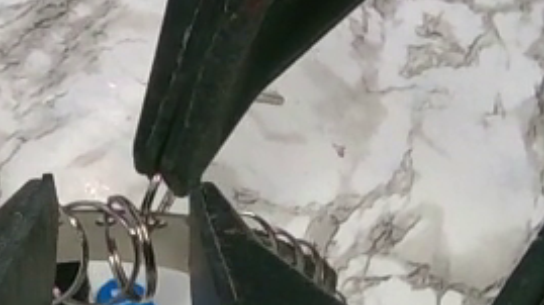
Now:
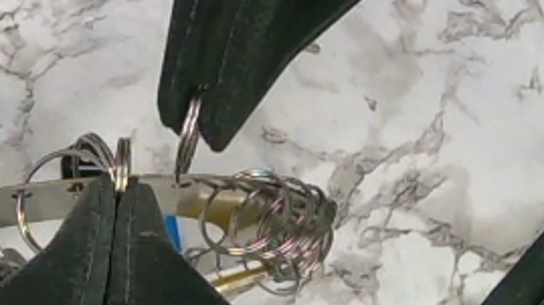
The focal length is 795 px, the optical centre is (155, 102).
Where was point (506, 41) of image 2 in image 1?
[466, 69]
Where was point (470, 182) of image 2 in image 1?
[444, 219]
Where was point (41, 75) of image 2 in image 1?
[6, 162]
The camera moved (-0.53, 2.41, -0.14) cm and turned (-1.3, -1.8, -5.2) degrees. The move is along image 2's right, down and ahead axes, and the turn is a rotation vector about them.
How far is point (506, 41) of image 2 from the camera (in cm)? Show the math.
In image 1: (466, 69)
Lens distortion: small
With the camera's turn undone = (466, 69) rotated by (1.3, 1.8, 5.2) degrees = (498, 80)
Shift in y = 80 - 41 = 39 px
Pixels from centre = 80 - 102 = -22 px
Depth = (focal length * move down - pixels from centre * move ahead) / shift = (795 * 2.41 - (-22) * (-0.14)) / 39 = (1915.95 - 3.08) / 39 = 1912.87 / 39 = 49.0 cm
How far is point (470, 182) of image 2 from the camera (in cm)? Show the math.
In image 1: (444, 219)
Lens distortion: small
With the camera's turn undone = (444, 219) rotated by (1.3, 1.8, 5.2) degrees = (460, 229)
Shift in y = 229 - 182 = 47 px
Pixels from centre = 229 - 102 = 127 px
Depth = (focal length * move down - pixels from centre * move ahead) / shift = (795 * 2.41 - 127 * (-0.14)) / 47 = (1915.95 - (-17.78)) / 47 = 1933.73 / 47 = 41.1 cm
